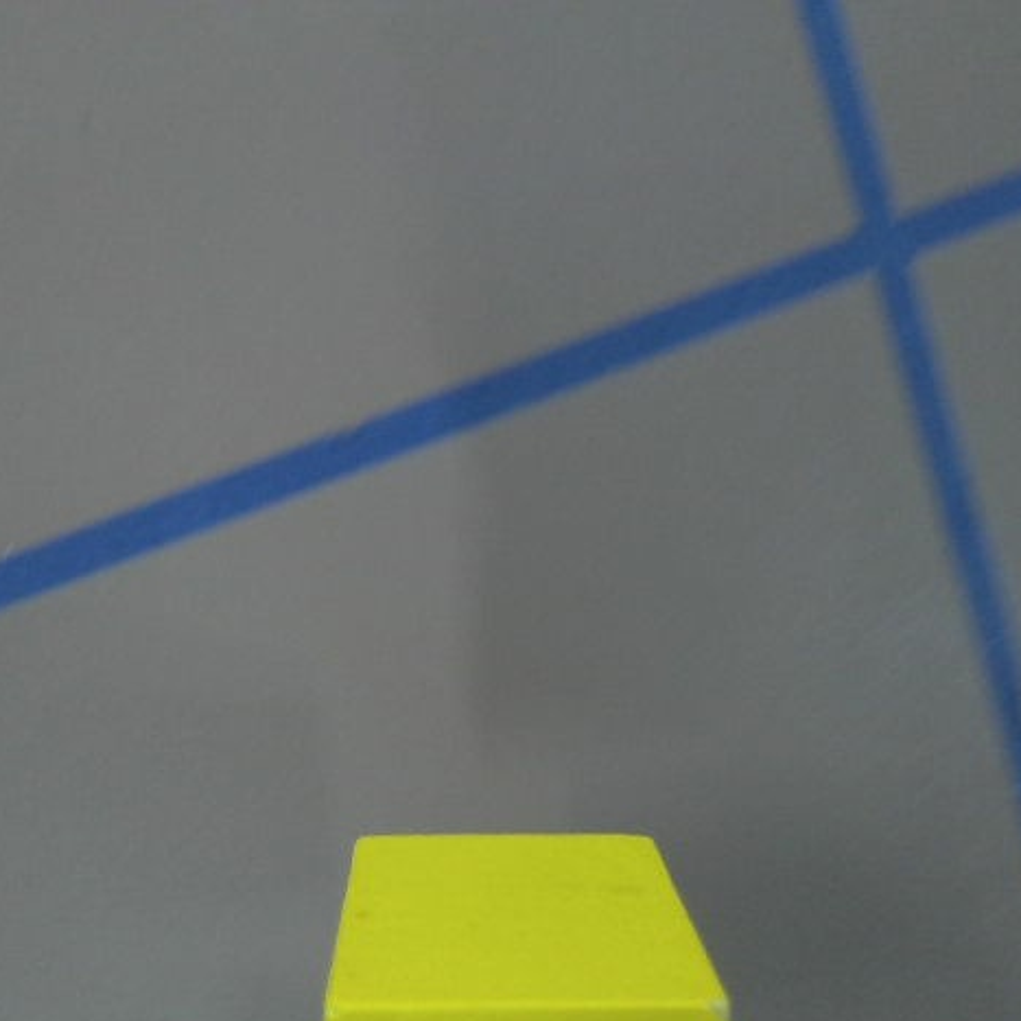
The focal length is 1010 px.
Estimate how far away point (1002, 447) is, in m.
0.255
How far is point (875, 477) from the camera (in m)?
0.250
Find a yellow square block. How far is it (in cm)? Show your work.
Position in the image: (479, 941)
Edge pixels: (337, 942), (698, 942)
Span in the image = 698 - 337 = 361 px
Actual span ~ 5.1 cm
Depth = focal length * actual span / span in the image = 1010 * 5.1 / 361 = 14.3 cm
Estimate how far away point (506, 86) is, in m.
0.229
